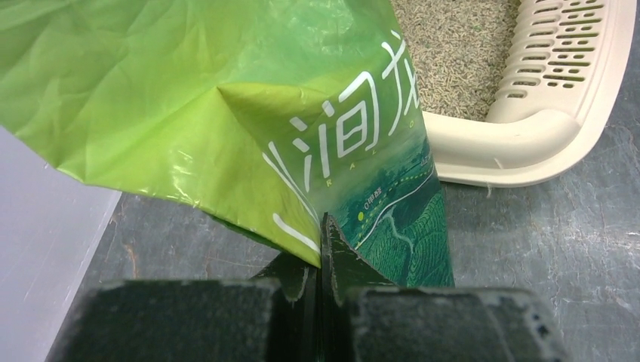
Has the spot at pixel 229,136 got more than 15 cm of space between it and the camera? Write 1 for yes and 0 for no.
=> 0
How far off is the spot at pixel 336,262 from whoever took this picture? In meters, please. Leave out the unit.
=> 0.092
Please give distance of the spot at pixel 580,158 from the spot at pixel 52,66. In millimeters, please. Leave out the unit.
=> 283
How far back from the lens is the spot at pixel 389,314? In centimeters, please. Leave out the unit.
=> 3.2
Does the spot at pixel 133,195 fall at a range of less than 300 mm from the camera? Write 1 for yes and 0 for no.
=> 0
